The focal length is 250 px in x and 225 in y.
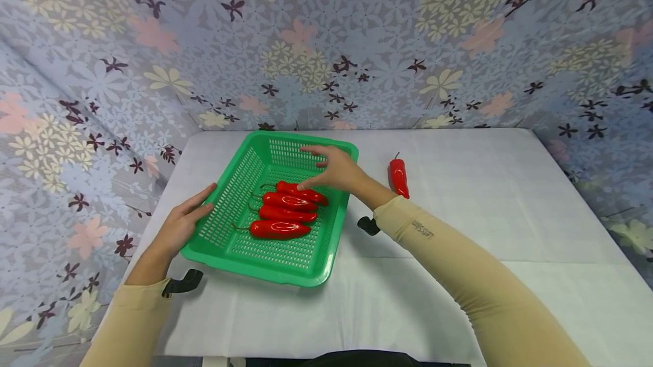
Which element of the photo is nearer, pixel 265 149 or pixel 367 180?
pixel 367 180

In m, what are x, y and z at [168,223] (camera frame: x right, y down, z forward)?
(-0.254, 0.076, 0.417)

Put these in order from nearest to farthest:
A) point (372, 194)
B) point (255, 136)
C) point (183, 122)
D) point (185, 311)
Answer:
1. point (372, 194)
2. point (185, 311)
3. point (255, 136)
4. point (183, 122)

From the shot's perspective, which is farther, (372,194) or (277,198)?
(277,198)

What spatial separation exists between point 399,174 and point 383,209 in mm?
260

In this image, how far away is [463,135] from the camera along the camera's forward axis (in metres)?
0.715

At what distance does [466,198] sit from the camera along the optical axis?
57.9 centimetres

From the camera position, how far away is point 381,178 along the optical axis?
63.1 cm

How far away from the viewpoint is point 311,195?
1.839ft

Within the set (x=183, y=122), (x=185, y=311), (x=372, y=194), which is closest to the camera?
(x=372, y=194)

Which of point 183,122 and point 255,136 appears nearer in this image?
point 255,136

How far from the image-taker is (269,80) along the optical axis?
55.9 centimetres

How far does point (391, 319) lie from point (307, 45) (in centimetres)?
58.2

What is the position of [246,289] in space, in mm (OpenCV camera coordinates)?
(-140, 229, 476)

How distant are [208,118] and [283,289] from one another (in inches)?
21.52

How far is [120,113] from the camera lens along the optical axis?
56.0 centimetres

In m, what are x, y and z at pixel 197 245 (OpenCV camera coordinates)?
(-0.216, 0.124, 0.440)

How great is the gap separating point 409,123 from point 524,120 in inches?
12.63

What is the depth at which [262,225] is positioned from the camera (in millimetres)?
511

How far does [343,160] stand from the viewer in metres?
0.421

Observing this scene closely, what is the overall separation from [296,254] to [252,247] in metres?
0.097

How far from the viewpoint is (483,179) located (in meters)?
0.618

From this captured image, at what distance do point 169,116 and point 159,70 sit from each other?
0.155 m
